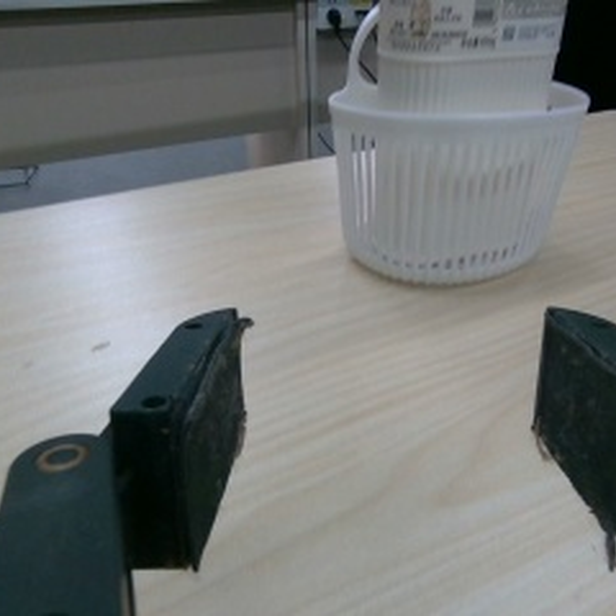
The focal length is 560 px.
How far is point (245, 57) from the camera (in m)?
1.54
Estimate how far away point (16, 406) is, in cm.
24.1
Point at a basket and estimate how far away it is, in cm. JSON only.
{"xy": [450, 175], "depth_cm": 27.6}
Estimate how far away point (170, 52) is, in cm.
145.2
